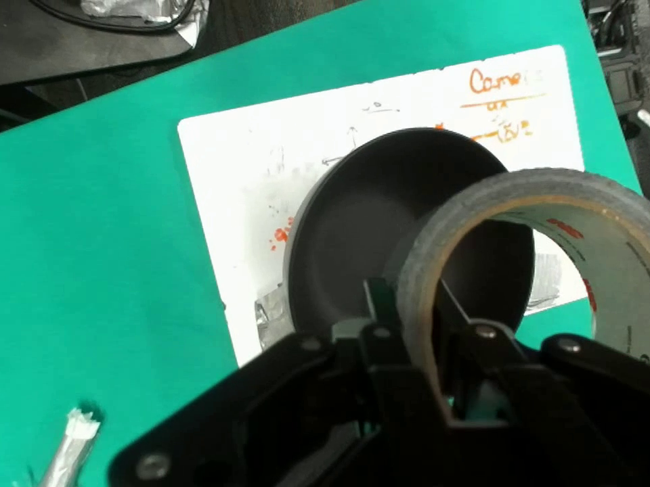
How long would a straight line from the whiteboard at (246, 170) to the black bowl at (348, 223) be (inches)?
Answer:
Around 3.2 in.
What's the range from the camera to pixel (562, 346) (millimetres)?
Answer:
Around 121 mm.
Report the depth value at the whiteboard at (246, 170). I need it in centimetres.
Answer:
Around 34.6 cm.
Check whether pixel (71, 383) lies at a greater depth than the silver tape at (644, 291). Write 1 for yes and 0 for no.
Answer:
1
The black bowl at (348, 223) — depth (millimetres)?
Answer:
Around 353 mm.
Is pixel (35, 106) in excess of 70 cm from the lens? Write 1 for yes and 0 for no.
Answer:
0
